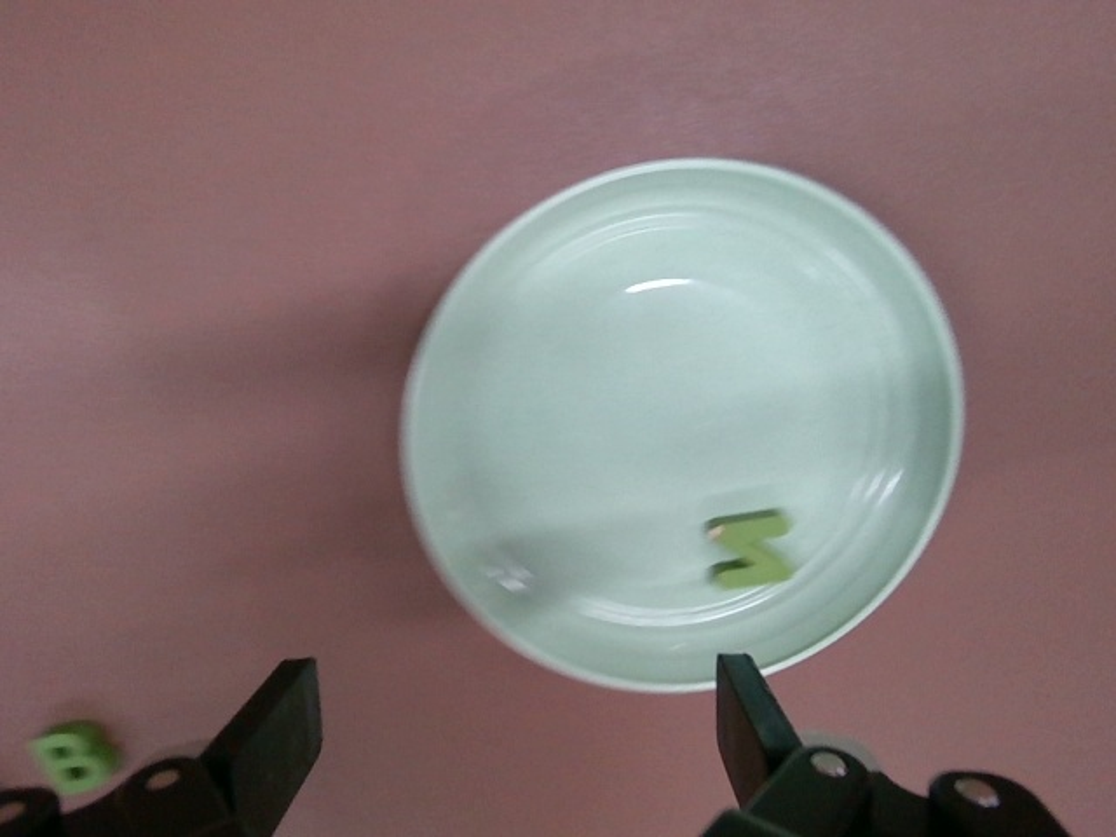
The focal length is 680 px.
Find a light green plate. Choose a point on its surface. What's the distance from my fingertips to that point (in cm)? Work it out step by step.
Where the fingertips would meet: at (517, 666), depth ≈ 16.4 cm
Light green plate: at (694, 347), depth ≈ 25.2 cm
Ahead = object depth − fingertip depth = 25.2 − 16.4 = 8.8 cm
Right of the fingertips ≈ 6.0 cm
Down from the fingertips ≈ -8.7 cm
Total distance = √(ahead² + right² + down²) = √(8.8² + 6.0² + (-8.7)²) = 13.8 cm
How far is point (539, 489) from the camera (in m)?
0.266
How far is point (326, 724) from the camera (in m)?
0.298
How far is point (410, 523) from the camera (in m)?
0.273
